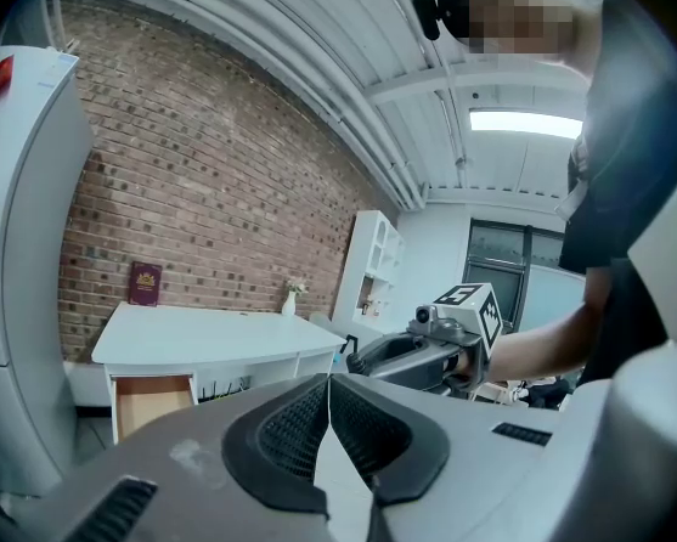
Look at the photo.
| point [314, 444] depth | 7 centimetres. |
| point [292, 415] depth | 6 centimetres. |
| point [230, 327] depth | 82 centimetres. |
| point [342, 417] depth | 8 centimetres. |
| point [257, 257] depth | 119 centimetres. |
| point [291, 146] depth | 125 centimetres. |
